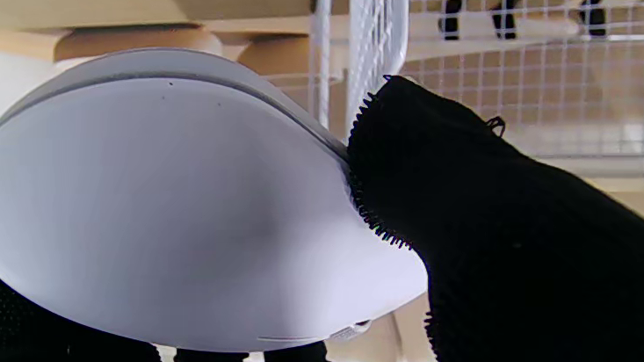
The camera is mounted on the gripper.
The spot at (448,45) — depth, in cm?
56.0
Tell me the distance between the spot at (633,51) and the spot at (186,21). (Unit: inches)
18.5
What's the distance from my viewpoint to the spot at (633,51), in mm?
544
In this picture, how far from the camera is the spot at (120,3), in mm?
490
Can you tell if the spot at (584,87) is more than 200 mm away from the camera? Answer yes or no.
Yes.
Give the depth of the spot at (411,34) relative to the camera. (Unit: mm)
562
